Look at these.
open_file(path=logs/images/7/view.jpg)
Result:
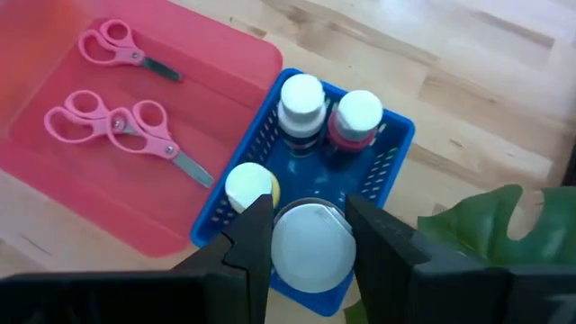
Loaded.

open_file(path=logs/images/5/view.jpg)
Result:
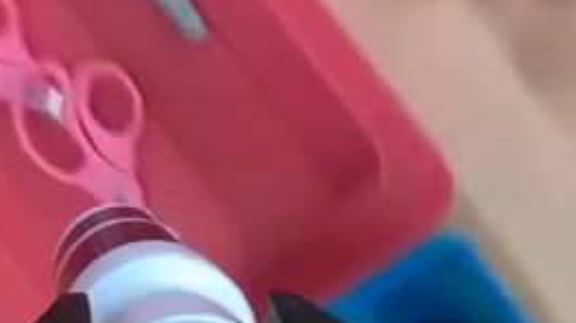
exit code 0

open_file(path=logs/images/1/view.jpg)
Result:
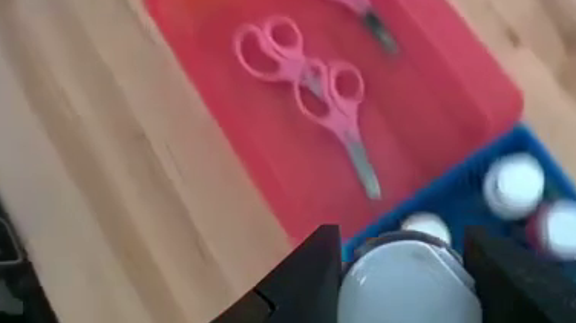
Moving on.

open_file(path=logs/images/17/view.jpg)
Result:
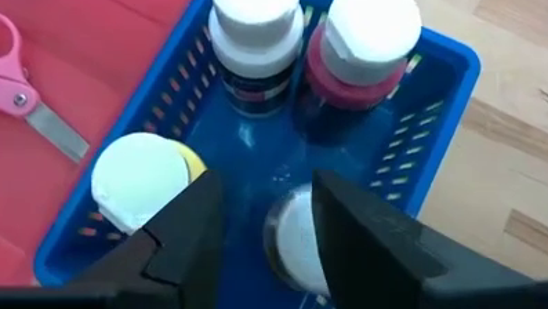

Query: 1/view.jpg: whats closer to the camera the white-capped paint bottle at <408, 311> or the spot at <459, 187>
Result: the white-capped paint bottle at <408, 311>
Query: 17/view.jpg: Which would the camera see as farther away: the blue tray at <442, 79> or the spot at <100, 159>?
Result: the blue tray at <442, 79>
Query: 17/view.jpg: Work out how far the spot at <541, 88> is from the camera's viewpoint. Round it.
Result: roughly 10 inches
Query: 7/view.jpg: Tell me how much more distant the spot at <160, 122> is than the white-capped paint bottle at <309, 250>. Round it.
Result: roughly 8 inches
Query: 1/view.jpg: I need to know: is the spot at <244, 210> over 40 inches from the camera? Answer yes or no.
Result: no
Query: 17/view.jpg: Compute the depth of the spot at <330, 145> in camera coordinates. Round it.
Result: roughly 9 inches
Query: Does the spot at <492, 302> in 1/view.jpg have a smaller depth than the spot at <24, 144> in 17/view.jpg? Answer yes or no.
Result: yes
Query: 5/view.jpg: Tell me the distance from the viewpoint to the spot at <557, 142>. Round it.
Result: roughly 13 inches
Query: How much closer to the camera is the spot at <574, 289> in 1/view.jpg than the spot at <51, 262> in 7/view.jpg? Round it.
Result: 8 inches
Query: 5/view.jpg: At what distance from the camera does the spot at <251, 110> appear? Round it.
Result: roughly 13 inches
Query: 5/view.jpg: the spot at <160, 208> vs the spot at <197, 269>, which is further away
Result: the spot at <160, 208>
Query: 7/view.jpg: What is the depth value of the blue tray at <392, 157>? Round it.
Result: roughly 9 inches
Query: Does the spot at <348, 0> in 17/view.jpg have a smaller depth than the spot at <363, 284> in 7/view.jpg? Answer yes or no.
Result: no
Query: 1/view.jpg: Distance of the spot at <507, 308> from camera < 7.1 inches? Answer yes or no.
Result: yes
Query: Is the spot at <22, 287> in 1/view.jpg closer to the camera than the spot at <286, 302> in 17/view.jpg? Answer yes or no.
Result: no
